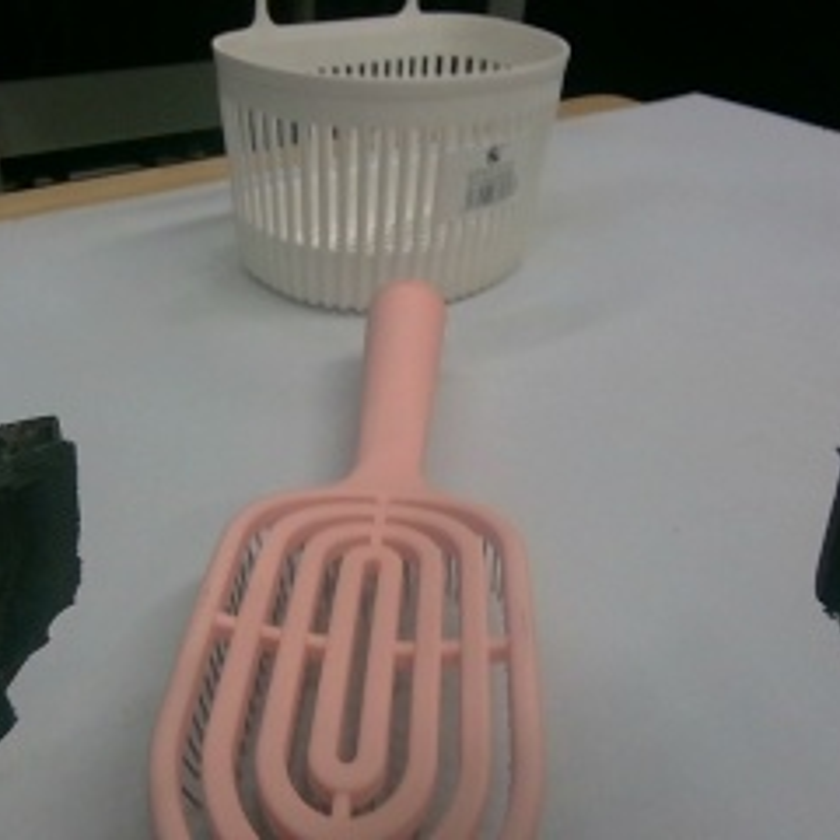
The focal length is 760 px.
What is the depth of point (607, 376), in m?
0.309
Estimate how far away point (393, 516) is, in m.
0.200
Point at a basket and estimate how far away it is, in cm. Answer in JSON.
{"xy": [393, 159], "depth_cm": 29.6}
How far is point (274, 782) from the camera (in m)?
0.136
